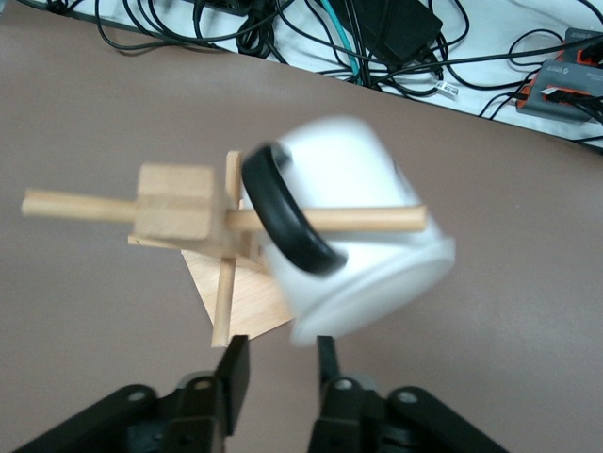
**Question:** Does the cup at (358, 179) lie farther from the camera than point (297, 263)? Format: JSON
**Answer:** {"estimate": true}

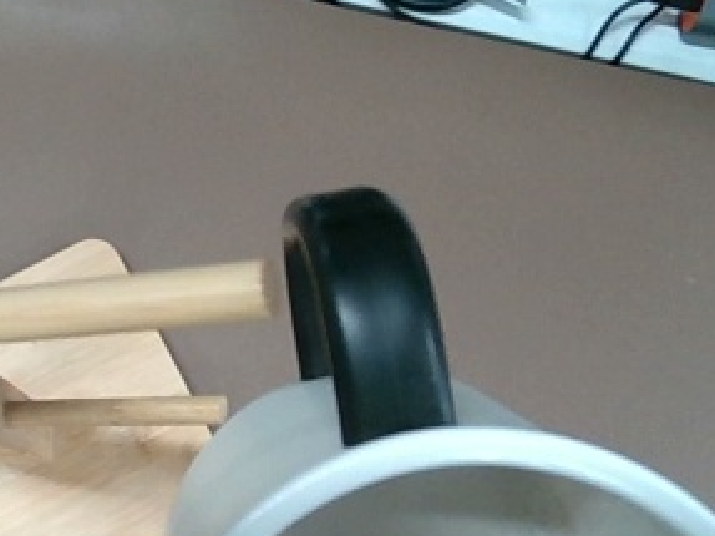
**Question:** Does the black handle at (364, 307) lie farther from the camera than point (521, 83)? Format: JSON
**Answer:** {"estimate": false}

